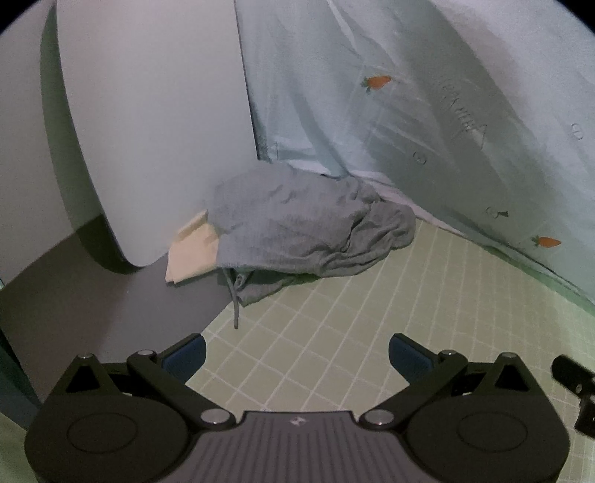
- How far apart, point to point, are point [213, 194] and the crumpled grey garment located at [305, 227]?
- It's about 23.0 cm.
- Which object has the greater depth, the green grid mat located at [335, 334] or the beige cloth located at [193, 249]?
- The beige cloth, I'd say.
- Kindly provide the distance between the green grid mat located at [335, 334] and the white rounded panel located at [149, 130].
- Roughly 44.6 cm.
